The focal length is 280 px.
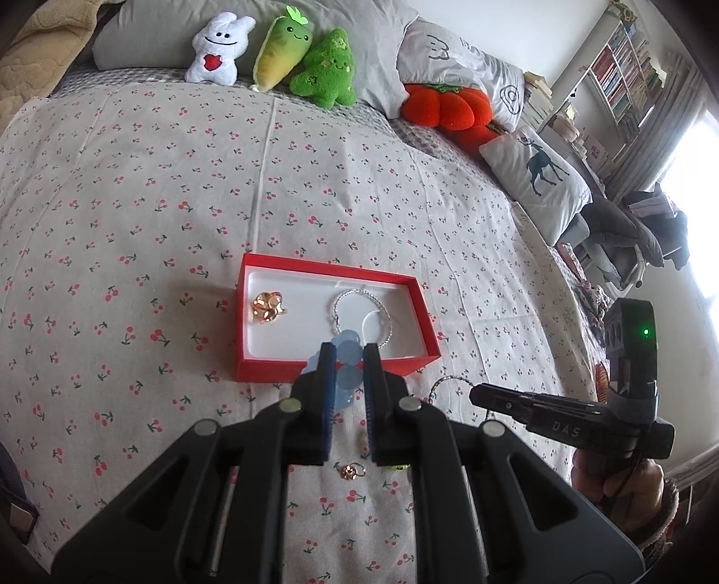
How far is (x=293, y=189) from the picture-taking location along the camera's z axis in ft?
1.15

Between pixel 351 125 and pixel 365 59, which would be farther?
pixel 365 59

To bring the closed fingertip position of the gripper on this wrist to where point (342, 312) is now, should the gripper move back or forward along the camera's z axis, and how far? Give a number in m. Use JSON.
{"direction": "forward", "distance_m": 0.119}

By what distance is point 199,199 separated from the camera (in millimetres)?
272

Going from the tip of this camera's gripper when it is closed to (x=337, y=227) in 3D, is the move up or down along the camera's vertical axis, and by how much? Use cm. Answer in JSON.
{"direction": "up", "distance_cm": 10.4}

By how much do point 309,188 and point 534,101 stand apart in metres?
1.24

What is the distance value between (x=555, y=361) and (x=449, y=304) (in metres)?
0.29

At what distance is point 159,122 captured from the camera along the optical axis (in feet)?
0.91

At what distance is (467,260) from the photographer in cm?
46.0

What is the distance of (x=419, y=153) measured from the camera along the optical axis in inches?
21.84

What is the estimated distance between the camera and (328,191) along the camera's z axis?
0.38m

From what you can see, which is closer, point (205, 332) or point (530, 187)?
point (205, 332)

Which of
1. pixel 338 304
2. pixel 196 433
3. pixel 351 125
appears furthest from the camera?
pixel 351 125

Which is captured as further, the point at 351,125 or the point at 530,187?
the point at 530,187

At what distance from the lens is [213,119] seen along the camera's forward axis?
323 mm

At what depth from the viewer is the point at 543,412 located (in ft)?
0.42

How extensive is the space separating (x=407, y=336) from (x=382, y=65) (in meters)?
0.71

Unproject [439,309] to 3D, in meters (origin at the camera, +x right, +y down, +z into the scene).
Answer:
(0.124, 0.035, 0.359)

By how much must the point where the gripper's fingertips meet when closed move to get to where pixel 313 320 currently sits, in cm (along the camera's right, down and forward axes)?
(-2.8, -0.4, 10.2)

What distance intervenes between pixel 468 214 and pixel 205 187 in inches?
19.24

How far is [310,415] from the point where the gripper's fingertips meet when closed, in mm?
55

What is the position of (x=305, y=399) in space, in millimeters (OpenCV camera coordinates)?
(-14, 38, 84)

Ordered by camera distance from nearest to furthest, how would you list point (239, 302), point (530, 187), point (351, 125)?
point (239, 302)
point (351, 125)
point (530, 187)

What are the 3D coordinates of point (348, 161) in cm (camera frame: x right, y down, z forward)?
(0.2, -19.4, 40.9)

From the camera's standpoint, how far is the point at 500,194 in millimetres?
615

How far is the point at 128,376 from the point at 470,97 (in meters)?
1.03

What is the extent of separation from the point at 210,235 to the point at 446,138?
33.82 inches
